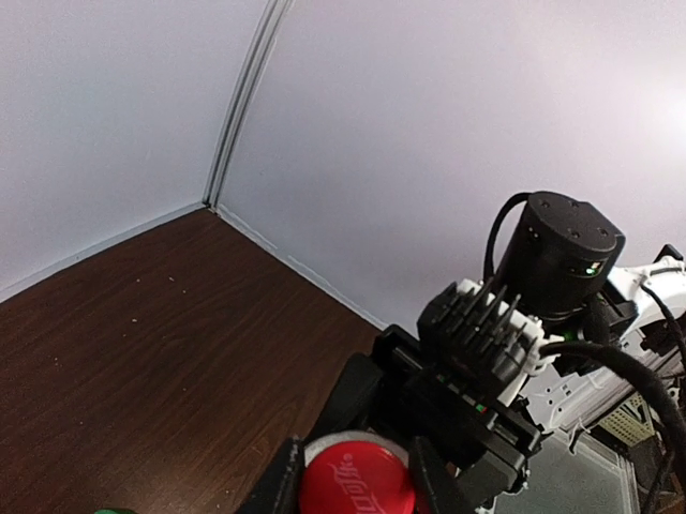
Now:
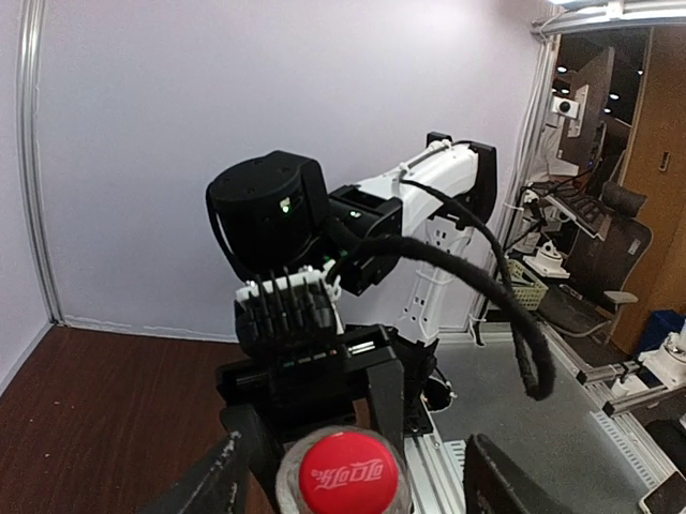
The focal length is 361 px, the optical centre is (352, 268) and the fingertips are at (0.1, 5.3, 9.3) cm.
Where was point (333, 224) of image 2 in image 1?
[598, 305]
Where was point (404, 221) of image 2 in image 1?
[629, 326]
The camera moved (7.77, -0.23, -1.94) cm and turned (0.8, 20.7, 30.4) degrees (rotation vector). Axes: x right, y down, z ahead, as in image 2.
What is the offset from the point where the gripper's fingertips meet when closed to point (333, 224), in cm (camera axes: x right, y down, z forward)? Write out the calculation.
In image 1: (598, 305)
Lens distortion: too large to triangulate
Depth ~ 25.2 cm
Right of the camera = (x - centre x) * depth / focal length = (333 - 352) * 25.2 / 361 = -1.3 cm
Down from the camera = (y - centre y) * depth / focal length = (224 - 268) * 25.2 / 361 = -3.1 cm
Offset = (right, down, depth) - fingertips = (-1.3, -3.1, 25.2) - (0.1, 5.3, 9.3) = (-1.4, -8.4, 15.9) cm
Between the fingers? no
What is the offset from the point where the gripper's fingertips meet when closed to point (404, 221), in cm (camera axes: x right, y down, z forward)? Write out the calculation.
In image 1: (629, 326)
Lens distortion: too large to triangulate
Depth ~ 32.4 cm
Right of the camera = (x - centre x) * depth / focal length = (404 - 352) * 32.4 / 361 = 4.7 cm
Down from the camera = (y - centre y) * depth / focal length = (221 - 268) * 32.4 / 361 = -4.2 cm
Offset = (right, down, depth) - fingertips = (4.7, -4.2, 32.4) - (0.1, 5.3, 9.3) = (4.6, -9.5, 23.1) cm
Between the fingers? no
